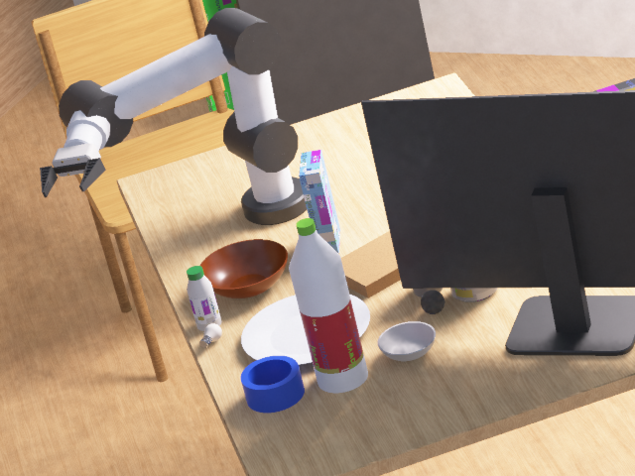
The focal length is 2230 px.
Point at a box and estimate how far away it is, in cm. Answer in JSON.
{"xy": [319, 196], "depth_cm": 410.1}
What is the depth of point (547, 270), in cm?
370.5
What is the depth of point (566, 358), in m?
3.715
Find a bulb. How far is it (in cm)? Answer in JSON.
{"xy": [210, 335], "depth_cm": 396.8}
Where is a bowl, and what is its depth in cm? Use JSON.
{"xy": [407, 340], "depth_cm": 385.1}
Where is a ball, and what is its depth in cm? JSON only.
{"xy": [433, 301], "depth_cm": 389.0}
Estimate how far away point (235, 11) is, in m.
4.196
